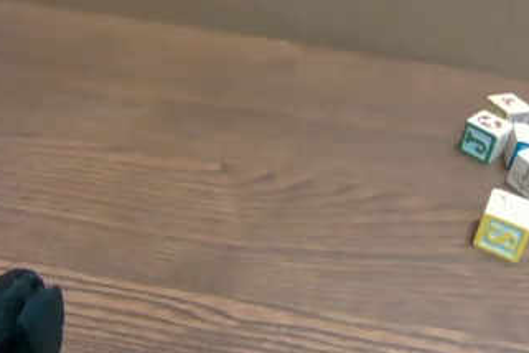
Prompt: Grasp planning: width of the green-faced cube at pixel (483,141)? Use a full sentence.
Response: A grasp on the green-faced cube at pixel (483,141) requires a jaw opening of about 35 mm.

Prompt: How far away does the green-faced cube at pixel (483,141) sit from the point where this was shot? Use a full sentence.
Response: From where the picture was taken, the green-faced cube at pixel (483,141) is about 438 mm away.

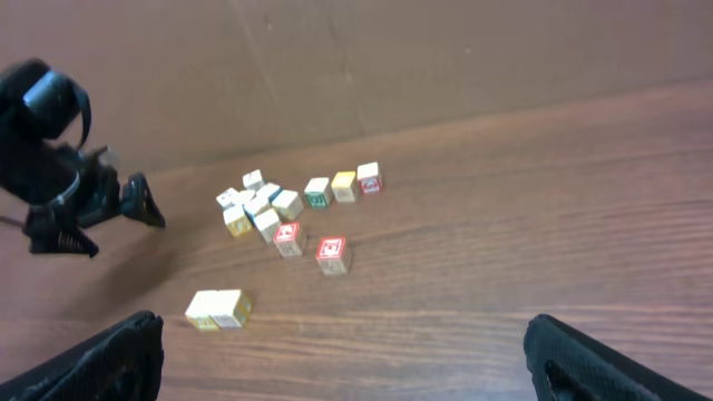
Prompt: Grasp planning: width of the stray cube at pixel (332,251)? Use a full sentence.
Response: A grasp on the stray cube at pixel (332,251) requires a jaw opening of about 39 mm.

Prompt: How far away does the blue-faced cube at pixel (318,191) sit from the point where this was shot? Use a full sentence.
Response: From where the picture was taken, the blue-faced cube at pixel (318,191) is about 514 mm away.

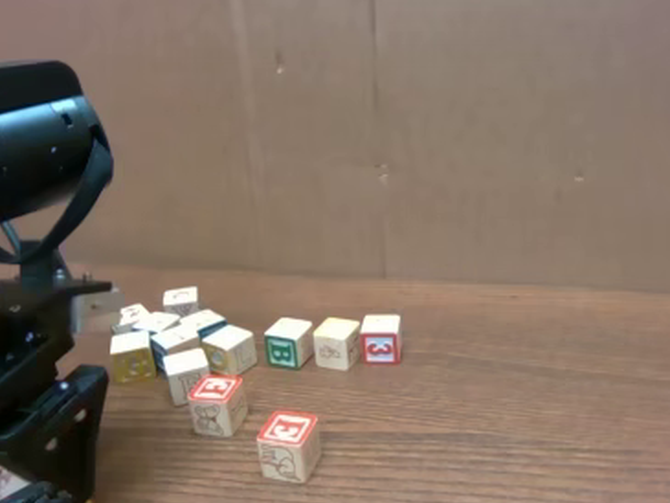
Prompt: Grasp planning: width of the blue-faced cube at pixel (289,335)? Use a full sentence.
Response: A grasp on the blue-faced cube at pixel (289,335) requires a jaw opening of about 38 mm.

Prompt: How far away does the blue-faced cube at pixel (289,335) sit from the point where this was shot? Use a full sentence.
Response: From where the picture was taken, the blue-faced cube at pixel (289,335) is about 483 mm away.

